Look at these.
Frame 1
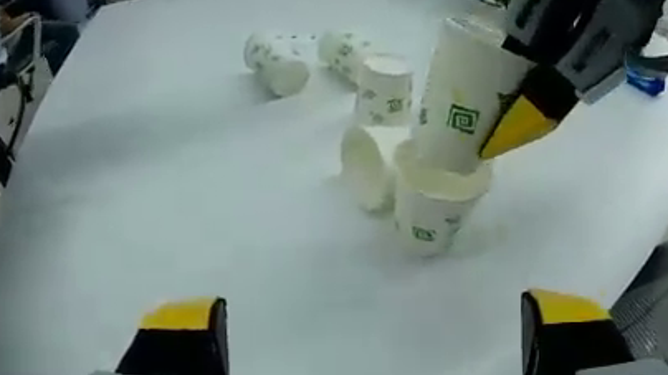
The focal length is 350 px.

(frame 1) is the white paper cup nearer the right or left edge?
Right.
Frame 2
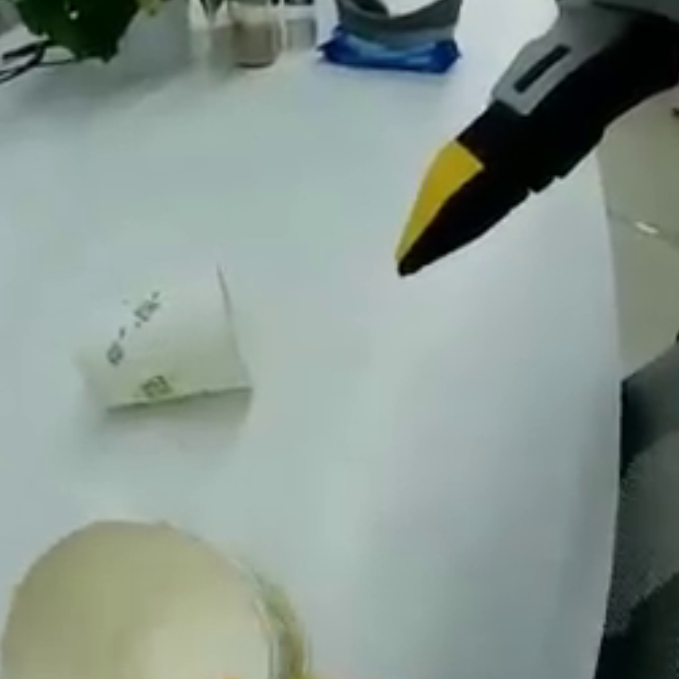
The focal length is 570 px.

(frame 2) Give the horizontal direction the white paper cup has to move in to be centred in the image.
Right.
